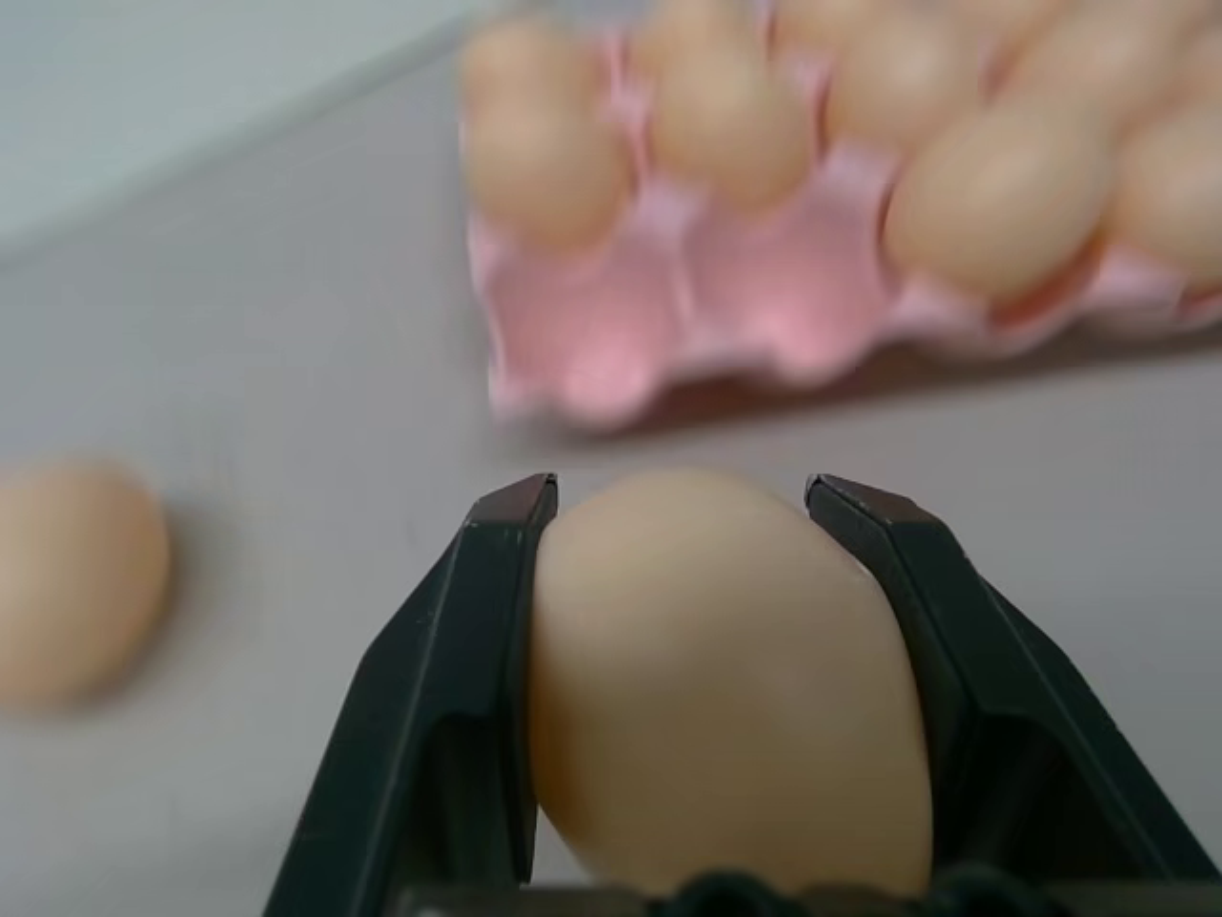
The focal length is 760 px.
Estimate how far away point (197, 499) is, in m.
0.169
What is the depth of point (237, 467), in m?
0.174
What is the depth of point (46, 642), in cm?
12.9
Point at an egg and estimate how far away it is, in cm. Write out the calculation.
Location: (83, 526)
Endpoints: (84, 461), (84, 696)
Size in pixels = 696 − 461 = 235 px
Physical size ≈ 4.4 cm
Depth = focal length × physical size ÷ size in pixels = 760 × 4.4 ÷ 235 = 14.2 cm
